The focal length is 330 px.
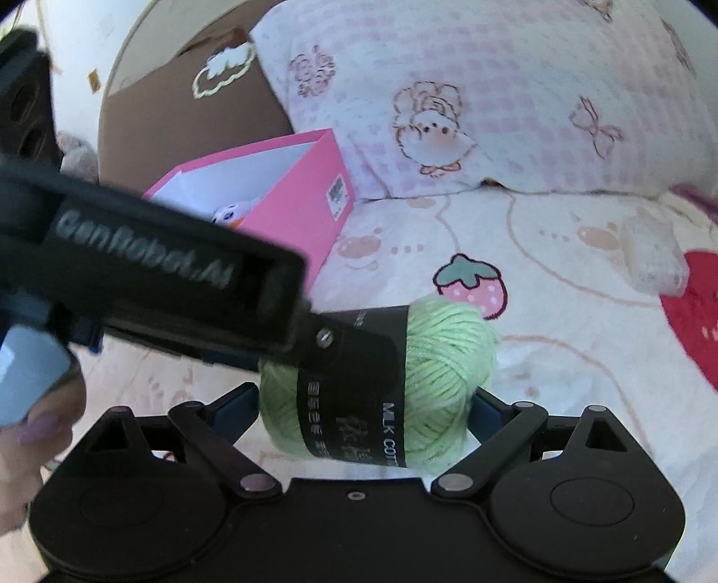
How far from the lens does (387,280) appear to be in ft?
1.05

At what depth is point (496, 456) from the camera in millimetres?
65

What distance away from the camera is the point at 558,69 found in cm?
26.2

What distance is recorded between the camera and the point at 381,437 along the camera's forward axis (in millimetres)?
116

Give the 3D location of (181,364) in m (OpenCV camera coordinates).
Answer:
(-0.182, 0.056, 0.312)

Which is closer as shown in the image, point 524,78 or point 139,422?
point 139,422

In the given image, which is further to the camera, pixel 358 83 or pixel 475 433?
pixel 358 83

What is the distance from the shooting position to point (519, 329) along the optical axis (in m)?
0.24

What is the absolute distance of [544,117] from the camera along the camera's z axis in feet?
0.97

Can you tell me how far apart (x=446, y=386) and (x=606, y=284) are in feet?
0.78

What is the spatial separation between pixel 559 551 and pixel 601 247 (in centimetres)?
33.4

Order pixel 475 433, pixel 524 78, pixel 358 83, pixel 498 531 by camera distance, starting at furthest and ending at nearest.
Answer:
1. pixel 358 83
2. pixel 524 78
3. pixel 475 433
4. pixel 498 531

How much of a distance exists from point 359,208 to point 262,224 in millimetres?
189

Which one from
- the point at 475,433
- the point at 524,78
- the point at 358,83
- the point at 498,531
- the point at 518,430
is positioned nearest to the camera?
the point at 498,531

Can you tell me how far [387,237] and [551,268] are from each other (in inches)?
7.02

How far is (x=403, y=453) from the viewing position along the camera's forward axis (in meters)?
0.12

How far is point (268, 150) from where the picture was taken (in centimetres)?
39.3

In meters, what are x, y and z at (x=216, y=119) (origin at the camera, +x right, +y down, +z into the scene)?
(-0.251, -0.343, 0.493)

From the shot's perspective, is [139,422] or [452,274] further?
[452,274]

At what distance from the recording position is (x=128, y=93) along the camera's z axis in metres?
0.57

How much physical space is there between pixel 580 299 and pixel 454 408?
0.21m

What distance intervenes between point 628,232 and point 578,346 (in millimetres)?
151

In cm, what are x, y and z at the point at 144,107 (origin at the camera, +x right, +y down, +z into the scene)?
(-47.9, -45.9, 53.9)
